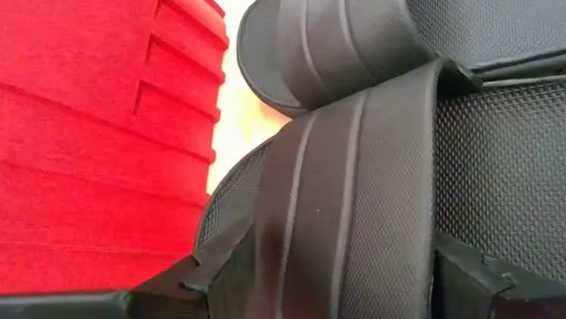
> The spot at pixel x=193, y=142 and the spot at pixel x=341, y=186: which one is nearer to the camera?
That would be the spot at pixel x=341, y=186.
> What distance separates the spot at pixel x=30, y=55 from the camera (millimeters)?
The depth is 145 mm.
> Which is farther away in this picture, the spot at pixel x=36, y=114 or the ribbed strap at x=349, y=205?
The spot at pixel x=36, y=114 is deeper.
> Check whether the distance from the camera to the spot at pixel x=332, y=54 exceeds 200 mm.
no
> What's the z-distance of the spot at pixel x=504, y=182 from the camera (millimeters)?
96 mm, roughly.
